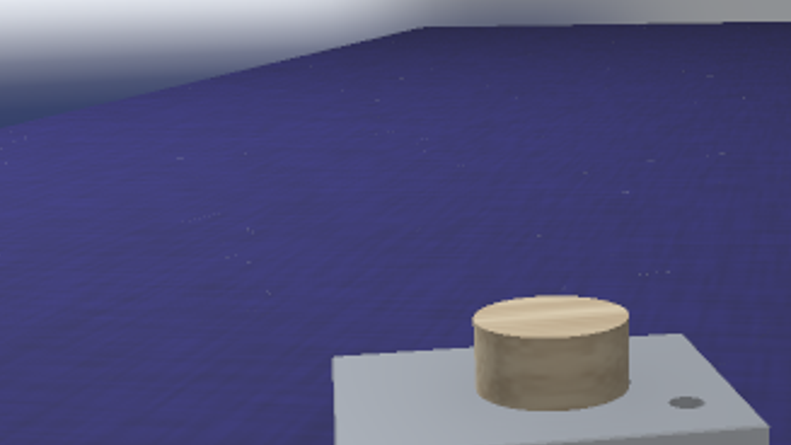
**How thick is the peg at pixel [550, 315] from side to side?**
3.5 centimeters

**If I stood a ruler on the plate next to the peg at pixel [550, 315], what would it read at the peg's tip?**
1.6 centimeters

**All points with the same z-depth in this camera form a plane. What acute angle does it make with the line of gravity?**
11°

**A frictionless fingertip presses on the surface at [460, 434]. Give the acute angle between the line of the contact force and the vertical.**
0°

